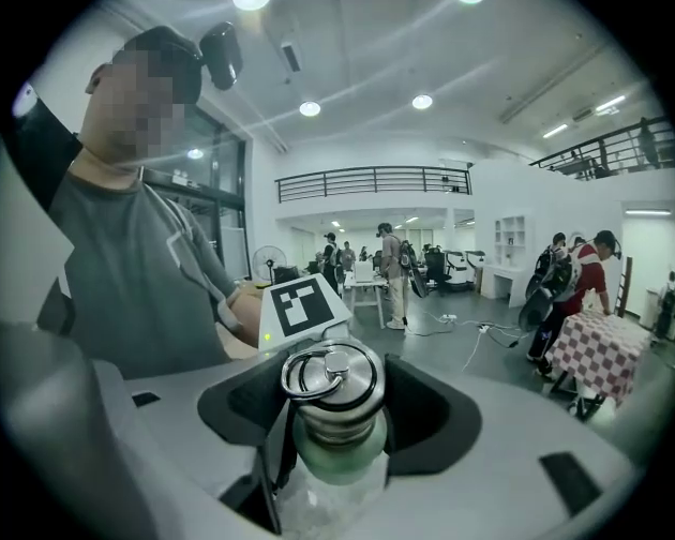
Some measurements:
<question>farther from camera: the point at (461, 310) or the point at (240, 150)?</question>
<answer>the point at (240, 150)</answer>
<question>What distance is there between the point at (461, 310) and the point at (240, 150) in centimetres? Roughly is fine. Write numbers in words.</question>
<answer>seven hundred ninety-one centimetres</answer>
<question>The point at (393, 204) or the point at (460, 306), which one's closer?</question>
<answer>the point at (460, 306)</answer>
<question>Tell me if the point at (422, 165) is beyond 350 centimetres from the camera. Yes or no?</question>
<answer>yes</answer>
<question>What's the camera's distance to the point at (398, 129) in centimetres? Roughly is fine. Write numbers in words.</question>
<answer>four hundred sixty-two centimetres</answer>
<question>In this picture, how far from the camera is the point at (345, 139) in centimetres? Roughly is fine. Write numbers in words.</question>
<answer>four hundred ninety-eight centimetres</answer>
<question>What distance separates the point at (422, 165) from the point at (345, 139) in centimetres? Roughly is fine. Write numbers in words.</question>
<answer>two hundred eighty-eight centimetres</answer>
